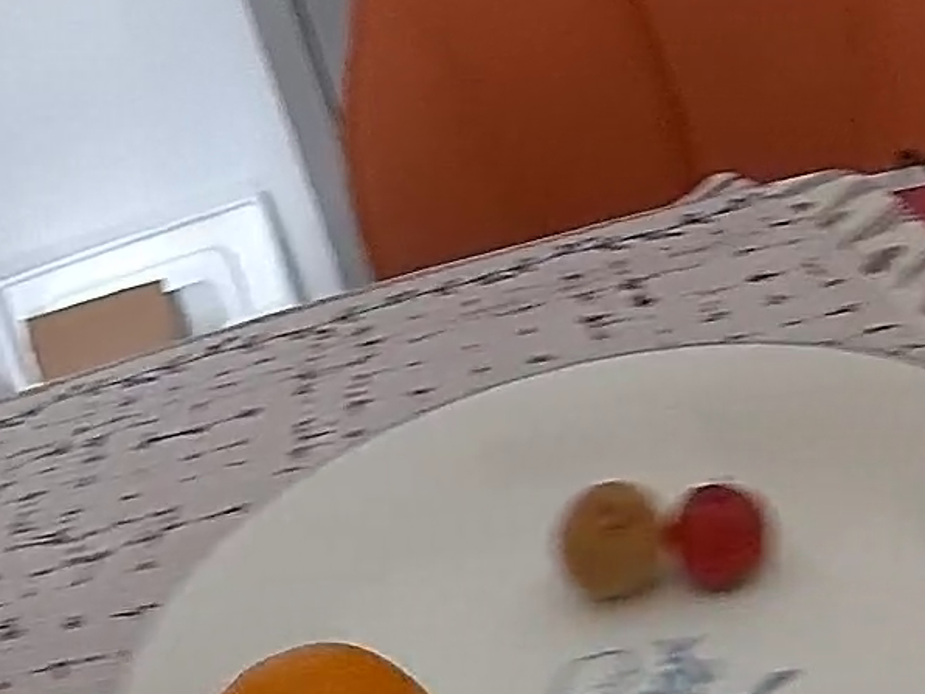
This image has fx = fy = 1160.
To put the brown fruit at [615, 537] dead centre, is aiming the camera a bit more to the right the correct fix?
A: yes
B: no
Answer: A: yes
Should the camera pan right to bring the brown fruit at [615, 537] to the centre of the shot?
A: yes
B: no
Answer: A: yes
